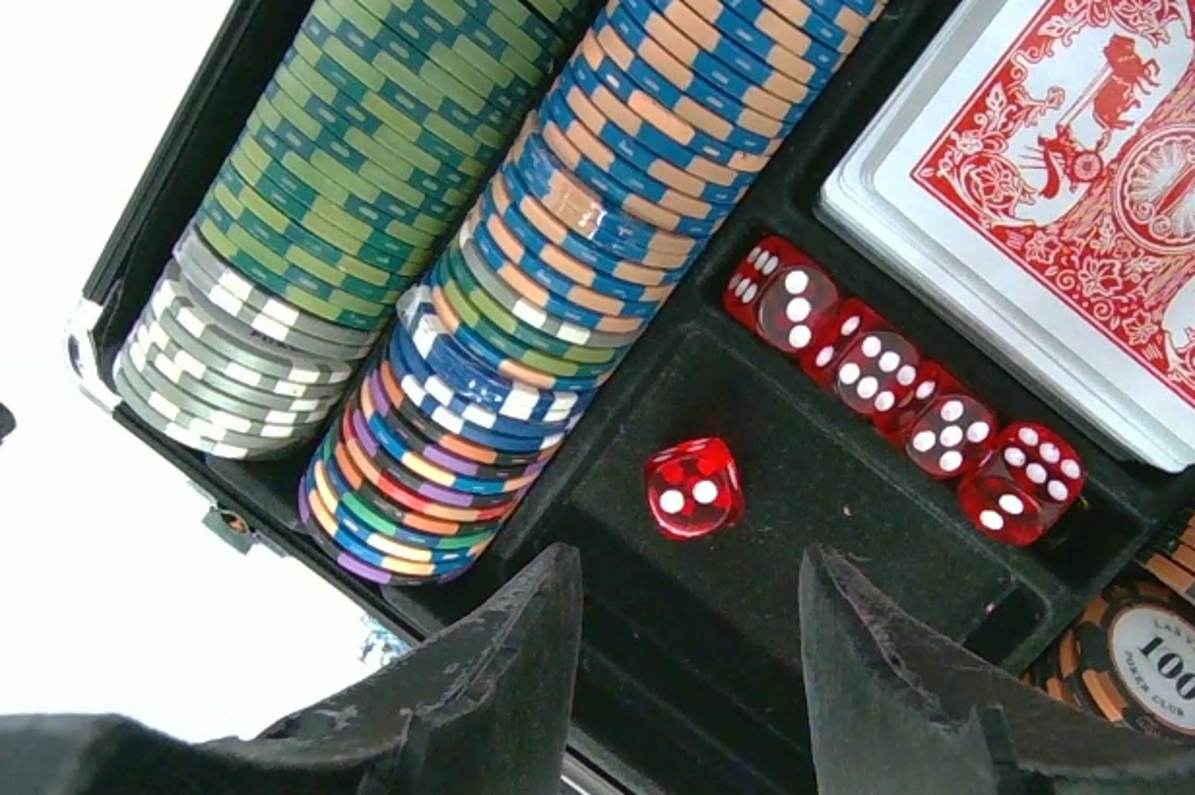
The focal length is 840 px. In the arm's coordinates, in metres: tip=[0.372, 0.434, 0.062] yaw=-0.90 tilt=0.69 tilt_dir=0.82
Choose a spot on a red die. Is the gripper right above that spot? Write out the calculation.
Red die: pixel (695, 495)
Where the gripper would land: (706, 521)
Gap right in the image: about -0.002 m
Gap up in the image: about 0.005 m
Image right, in the arm's axes = (cos(yaw), sin(yaw)) = (cos(-0.90), sin(-0.90)) = (0.622, -0.783)
Image up, in the arm's axes = (-sin(yaw), cos(yaw)) = (0.783, 0.622)
Move = gap right * image right + gap up * image up = -0.002 * (0.622, -0.783) + 0.005 * (0.783, 0.622) = (0.003, 0.005) m
Goal = tip + move = (0.372, 0.434) + (0.003, 0.005) = (0.375, 0.439) m
Distance to move = sqrt(0.003^2 + 0.005^2) = 0.006 m
Lined up (within 0.02 m)? 0.006 < 0.02, so yes
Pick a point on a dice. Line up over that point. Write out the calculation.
Dice: pixel (1021, 493)
Where the gripper would land: (706, 521)
Gap right in the image: about 0.061 m
Gap up in the image: about 0.009 m
Image right, in the arm's axes = (cos(yaw), sin(yaw)) = (cos(-0.90), sin(-0.90)) = (0.622, -0.783)
Image up, in the arm's axes = (-sin(yaw), cos(yaw)) = (0.783, 0.622)
Move = gap right * image right + gap up * image up = 0.061 * (0.622, -0.783) + 0.009 * (0.783, 0.622) = (0.045, -0.042) m
Goal = tip + move = (0.372, 0.434) + (0.045, -0.042) = (0.417, 0.392) m
Distance to move = sqrt(0.045^2 + (-0.042)^2) = 0.062 m
Lined up before moving (within 0.02 m)? 0.062 >= 0.02, so no
